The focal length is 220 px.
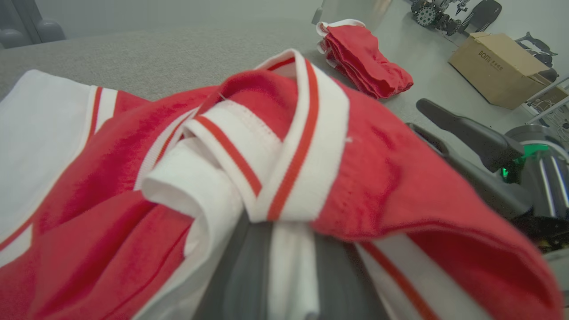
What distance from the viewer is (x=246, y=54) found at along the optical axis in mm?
316

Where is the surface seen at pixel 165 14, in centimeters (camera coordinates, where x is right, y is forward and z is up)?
(-32.6, 57.5, 37.4)

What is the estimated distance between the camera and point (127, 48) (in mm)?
254

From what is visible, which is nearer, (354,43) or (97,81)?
(97,81)

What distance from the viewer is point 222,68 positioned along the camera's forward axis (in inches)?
10.83

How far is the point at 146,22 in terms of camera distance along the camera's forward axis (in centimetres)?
55.6

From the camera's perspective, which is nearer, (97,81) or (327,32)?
(97,81)

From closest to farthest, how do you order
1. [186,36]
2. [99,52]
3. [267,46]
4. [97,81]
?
[97,81] → [99,52] → [186,36] → [267,46]

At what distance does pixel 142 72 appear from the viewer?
0.230 meters

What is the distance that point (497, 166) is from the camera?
15.8 centimetres

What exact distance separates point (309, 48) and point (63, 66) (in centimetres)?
34.7

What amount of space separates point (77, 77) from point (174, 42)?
12.8cm

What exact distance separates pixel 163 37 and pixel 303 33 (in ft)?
0.877

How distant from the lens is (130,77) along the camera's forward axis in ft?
0.726

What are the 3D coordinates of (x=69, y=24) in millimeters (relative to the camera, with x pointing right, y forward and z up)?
(-481, 451, 284)

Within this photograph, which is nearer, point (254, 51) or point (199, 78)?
point (199, 78)

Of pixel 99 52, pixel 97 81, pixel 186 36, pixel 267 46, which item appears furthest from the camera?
pixel 267 46

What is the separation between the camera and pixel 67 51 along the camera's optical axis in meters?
0.224

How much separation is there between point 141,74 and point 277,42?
22.8cm

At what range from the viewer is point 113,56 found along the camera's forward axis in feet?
0.778

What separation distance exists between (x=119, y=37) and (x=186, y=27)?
0.096 metres

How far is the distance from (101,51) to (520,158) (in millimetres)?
405

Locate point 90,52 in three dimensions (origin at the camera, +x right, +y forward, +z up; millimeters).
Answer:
(-217, 231, 111)
